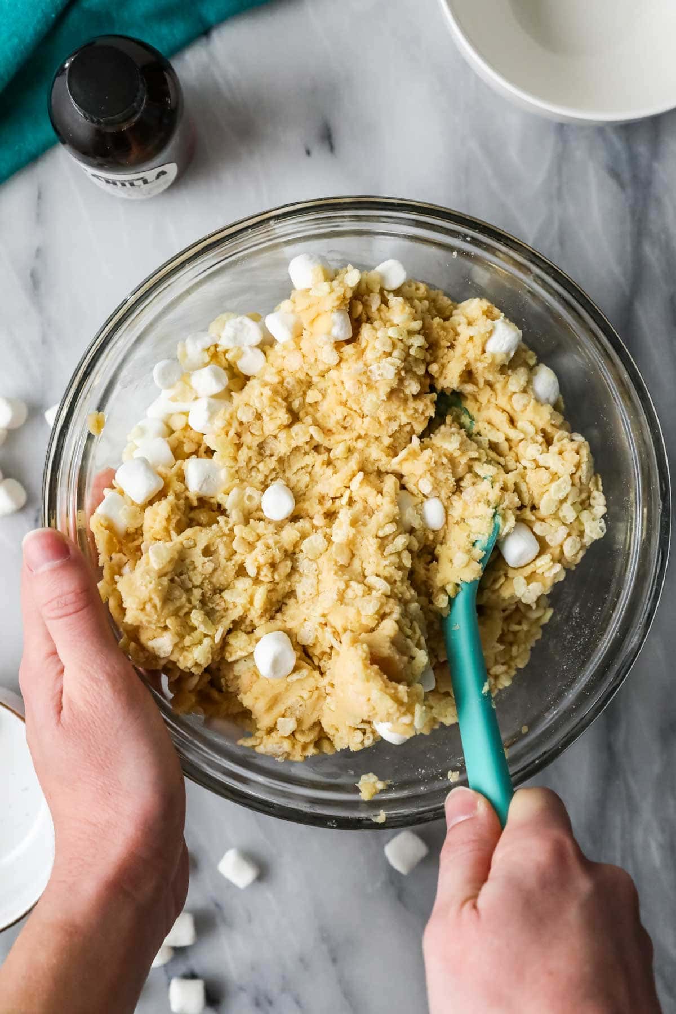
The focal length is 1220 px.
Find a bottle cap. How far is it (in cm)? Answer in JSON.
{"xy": [105, 84], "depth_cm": 44.5}
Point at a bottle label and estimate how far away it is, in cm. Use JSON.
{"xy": [134, 181], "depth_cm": 49.0}
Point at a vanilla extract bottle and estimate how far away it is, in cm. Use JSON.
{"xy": [121, 116], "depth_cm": 44.9}
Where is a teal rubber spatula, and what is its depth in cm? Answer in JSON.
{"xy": [475, 695], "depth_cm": 44.0}
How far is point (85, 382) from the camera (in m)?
0.476
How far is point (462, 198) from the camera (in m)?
0.527
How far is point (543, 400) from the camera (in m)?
0.460
